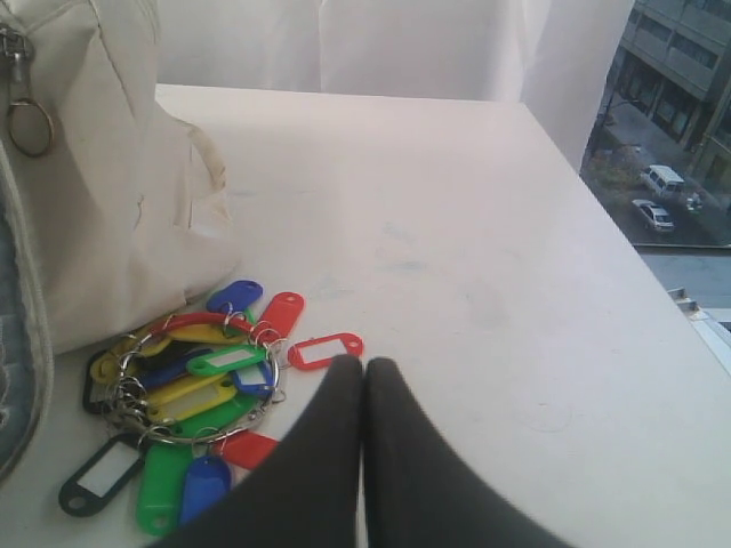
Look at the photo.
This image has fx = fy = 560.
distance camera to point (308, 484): 7.1 centimeters
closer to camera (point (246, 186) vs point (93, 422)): Point (93, 422)
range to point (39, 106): 28.3 centimeters
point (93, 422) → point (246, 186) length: 26.2 centimeters
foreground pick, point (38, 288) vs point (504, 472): Point (38, 288)
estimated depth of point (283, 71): 77.2 centimeters
